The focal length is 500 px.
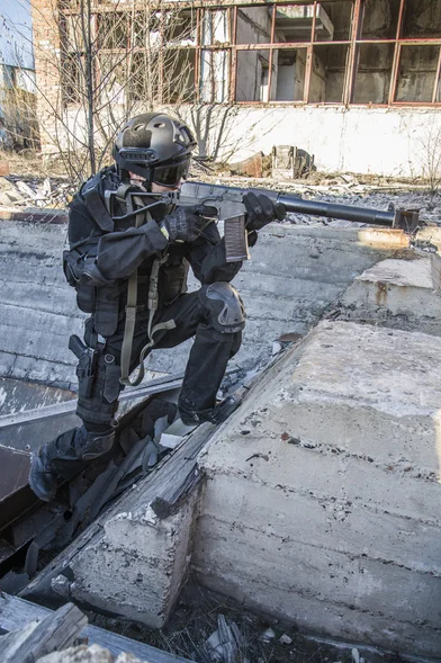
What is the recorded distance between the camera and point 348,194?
29.8 ft

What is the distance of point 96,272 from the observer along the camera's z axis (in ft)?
7.65

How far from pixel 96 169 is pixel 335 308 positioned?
15.9 ft

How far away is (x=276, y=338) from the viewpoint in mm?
3722

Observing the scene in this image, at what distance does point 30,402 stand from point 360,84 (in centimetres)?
1703

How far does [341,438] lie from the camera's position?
164 cm

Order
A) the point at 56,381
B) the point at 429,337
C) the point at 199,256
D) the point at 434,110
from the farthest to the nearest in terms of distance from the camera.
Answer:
the point at 434,110 → the point at 56,381 → the point at 199,256 → the point at 429,337

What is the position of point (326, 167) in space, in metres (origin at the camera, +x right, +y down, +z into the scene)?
(2.61, -4.03, 12.17)

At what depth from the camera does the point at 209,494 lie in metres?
1.83

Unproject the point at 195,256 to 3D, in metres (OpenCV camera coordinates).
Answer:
(-0.14, -0.41, 2.73)

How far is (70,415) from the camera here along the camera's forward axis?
12.3 feet

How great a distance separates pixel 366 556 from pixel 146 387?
2010mm

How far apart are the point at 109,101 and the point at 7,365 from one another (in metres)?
3.64

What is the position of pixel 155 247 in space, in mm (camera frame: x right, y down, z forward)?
(-298, -389, 2285)

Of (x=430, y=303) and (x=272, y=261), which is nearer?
(x=430, y=303)

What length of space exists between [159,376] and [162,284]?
1188 millimetres

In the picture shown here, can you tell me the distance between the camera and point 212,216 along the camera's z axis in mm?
2476

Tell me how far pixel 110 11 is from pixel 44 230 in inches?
195

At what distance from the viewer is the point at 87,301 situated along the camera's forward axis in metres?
2.54

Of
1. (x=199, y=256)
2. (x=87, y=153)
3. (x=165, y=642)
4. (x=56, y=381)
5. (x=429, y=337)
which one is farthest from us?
(x=87, y=153)

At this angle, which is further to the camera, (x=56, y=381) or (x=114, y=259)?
(x=56, y=381)

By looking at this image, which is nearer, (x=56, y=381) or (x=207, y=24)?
(x=56, y=381)

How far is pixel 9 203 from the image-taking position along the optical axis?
688 cm
